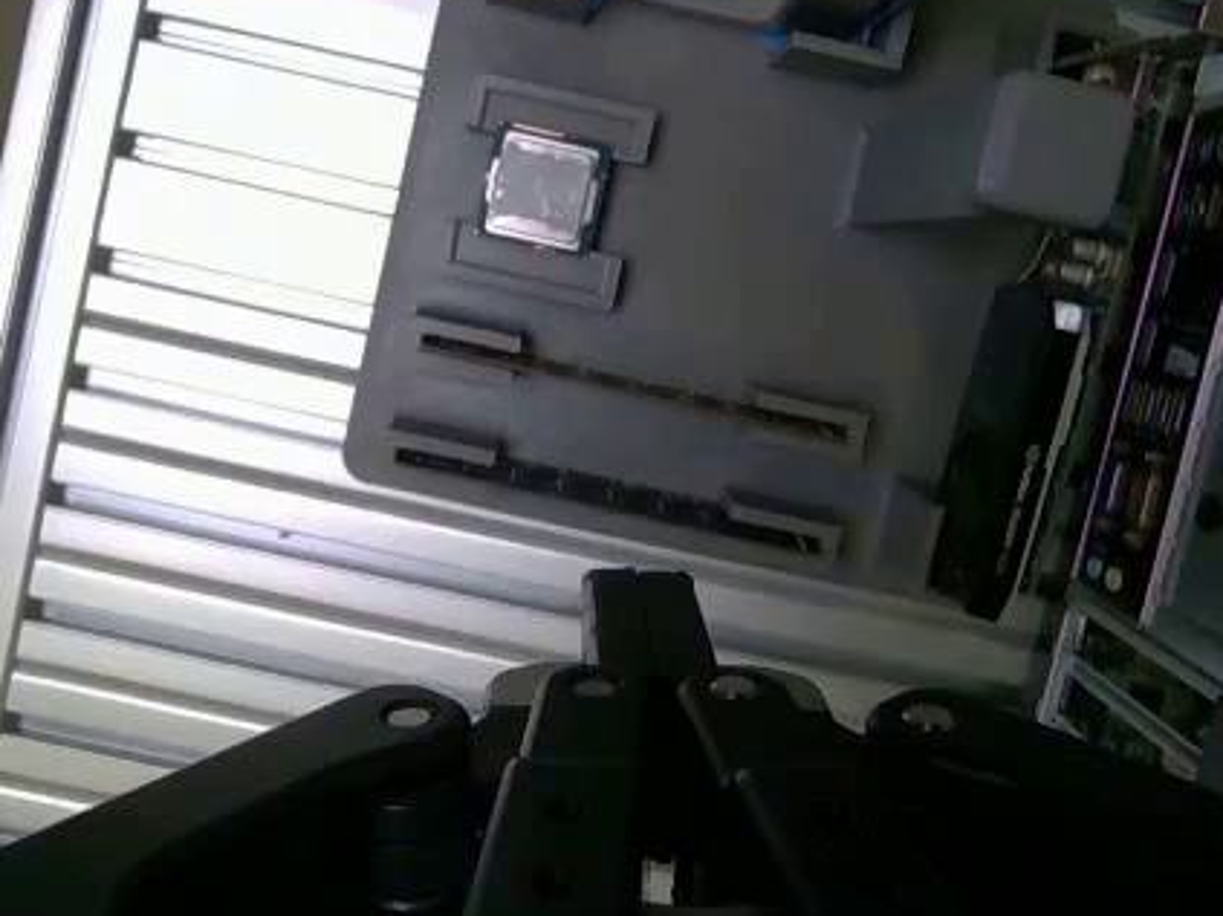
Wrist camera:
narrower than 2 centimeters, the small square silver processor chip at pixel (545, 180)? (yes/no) no
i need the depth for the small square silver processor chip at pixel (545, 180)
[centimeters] 35.6 centimeters
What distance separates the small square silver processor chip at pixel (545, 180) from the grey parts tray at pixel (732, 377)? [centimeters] 8.8 centimeters
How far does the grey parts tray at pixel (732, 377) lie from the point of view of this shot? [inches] 14.6 inches
